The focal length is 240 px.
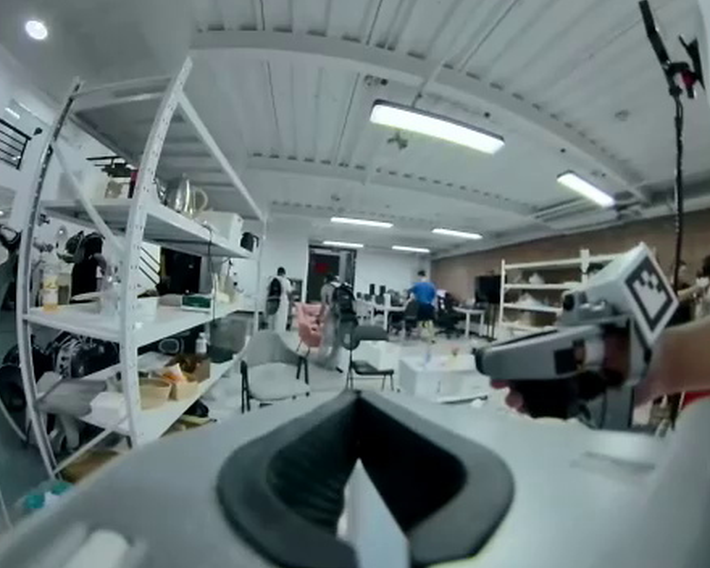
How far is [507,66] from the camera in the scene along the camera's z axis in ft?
4.056

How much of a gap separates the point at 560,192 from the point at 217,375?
4.785m

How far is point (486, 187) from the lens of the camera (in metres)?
3.377

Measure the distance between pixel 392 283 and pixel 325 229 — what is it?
189.1cm

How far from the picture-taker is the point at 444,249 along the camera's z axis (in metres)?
5.259

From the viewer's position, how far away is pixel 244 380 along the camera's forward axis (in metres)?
1.550

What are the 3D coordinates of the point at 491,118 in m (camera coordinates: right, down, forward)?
(1.301, -1.553, 1.854)

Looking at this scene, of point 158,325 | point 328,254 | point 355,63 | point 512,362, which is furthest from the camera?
point 328,254

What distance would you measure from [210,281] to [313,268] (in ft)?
9.367

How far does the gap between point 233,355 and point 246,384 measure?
22.1 centimetres

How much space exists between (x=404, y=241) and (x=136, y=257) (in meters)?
4.798

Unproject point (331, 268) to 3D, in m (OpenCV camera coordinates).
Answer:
(-0.500, -0.329, 5.199)

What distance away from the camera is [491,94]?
1.445 metres

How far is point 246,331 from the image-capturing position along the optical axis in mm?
1946

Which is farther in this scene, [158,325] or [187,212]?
[187,212]

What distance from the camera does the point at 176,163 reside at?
3.679 ft

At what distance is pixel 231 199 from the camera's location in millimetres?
1749

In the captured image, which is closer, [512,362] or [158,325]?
[512,362]

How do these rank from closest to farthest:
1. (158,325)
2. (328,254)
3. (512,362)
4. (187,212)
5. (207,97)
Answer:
(512,362) → (158,325) → (187,212) → (207,97) → (328,254)

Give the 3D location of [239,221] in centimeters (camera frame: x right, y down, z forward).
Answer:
(-85.8, -45.9, 167.3)

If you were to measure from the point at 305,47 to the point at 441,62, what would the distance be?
0.876m

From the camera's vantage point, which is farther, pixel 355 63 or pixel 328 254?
pixel 328 254

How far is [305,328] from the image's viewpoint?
143.06 inches
